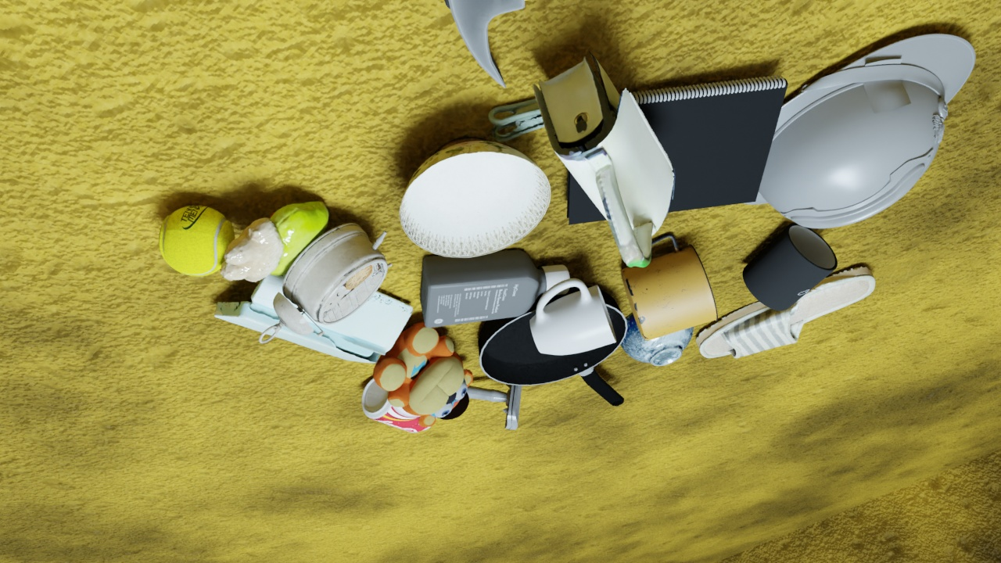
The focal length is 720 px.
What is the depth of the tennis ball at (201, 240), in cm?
66.7
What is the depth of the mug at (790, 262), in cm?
94.3
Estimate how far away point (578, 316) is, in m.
0.808
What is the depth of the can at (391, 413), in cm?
101.2
